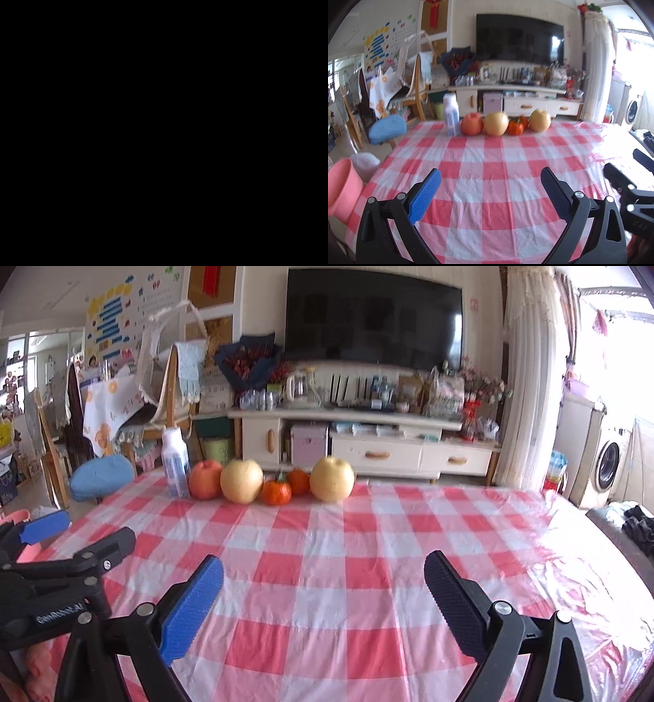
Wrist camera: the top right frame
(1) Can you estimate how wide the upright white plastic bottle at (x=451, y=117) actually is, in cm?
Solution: Probably around 4.8 centimetres.
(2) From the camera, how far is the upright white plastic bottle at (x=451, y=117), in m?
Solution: Approximately 0.375 metres.
